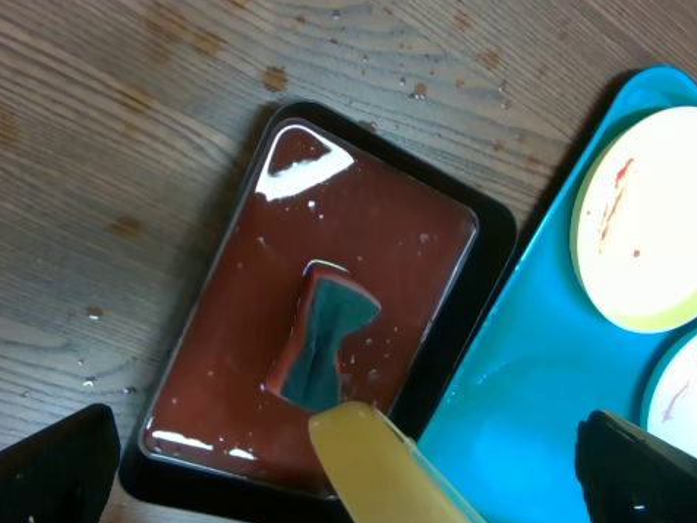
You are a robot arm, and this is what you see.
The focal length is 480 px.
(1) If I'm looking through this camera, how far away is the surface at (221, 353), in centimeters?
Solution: About 33 cm from the camera.
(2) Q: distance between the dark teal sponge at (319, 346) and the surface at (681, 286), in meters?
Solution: It's about 0.34 m.
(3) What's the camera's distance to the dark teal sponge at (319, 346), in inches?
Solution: Roughly 12 in from the viewpoint.
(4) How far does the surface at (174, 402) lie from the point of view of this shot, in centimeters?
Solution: It's 33 cm away.
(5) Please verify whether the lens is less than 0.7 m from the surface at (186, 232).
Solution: yes
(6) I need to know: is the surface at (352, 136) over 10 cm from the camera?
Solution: yes
